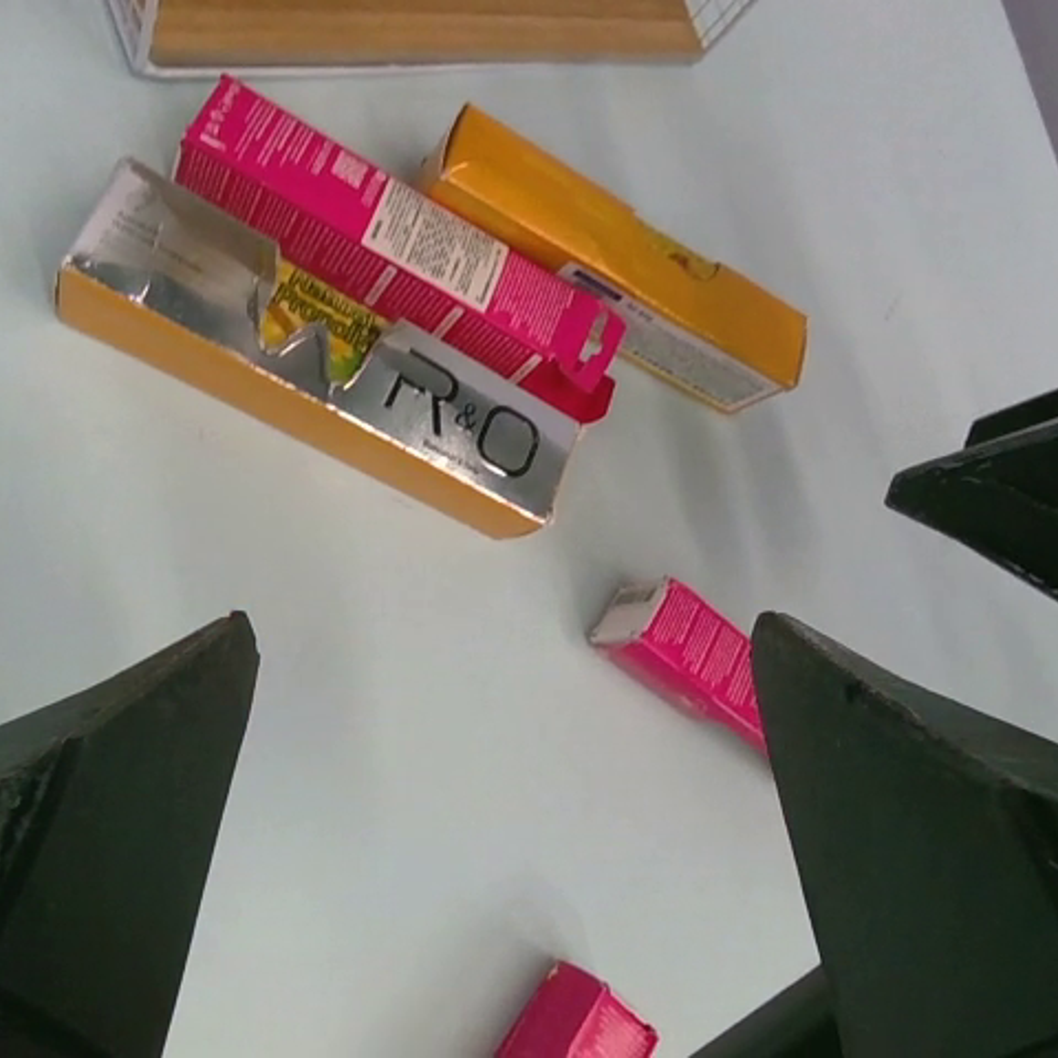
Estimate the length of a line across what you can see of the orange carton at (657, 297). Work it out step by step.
True size ≈ 18.8 cm
Endpoints: (432, 156), (794, 384)
Size in pixels = sqrt((794 - 432)^2 + (384 - 156)^2) = 428 px
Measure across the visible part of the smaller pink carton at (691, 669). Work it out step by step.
True size ≈ 4.3 cm
Endpoints: (668, 702), (726, 621)
Size in pixels = sqrt((726 - 668)^2 + (702 - 621)^2) = 100 px
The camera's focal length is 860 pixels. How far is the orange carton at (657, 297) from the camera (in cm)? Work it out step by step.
Distance = focal length * true size / size in pixels = 860 * 18.8 / 428 = 37.8 cm
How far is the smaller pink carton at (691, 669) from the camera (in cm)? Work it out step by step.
Distance = focal length * true size / size in pixels = 860 * 4.3 / 100 = 37.0 cm
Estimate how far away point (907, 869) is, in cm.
9.2
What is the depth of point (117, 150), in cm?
31.9
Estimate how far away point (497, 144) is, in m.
0.34
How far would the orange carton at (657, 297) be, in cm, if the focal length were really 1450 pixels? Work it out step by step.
Distance = focal length * true size / size in pixels = 1450 * 18.8 / 428 = 63.7 cm
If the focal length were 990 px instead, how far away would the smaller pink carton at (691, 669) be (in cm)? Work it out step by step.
Distance = focal length * true size / size in pixels = 990 * 4.3 / 100 = 42.6 cm
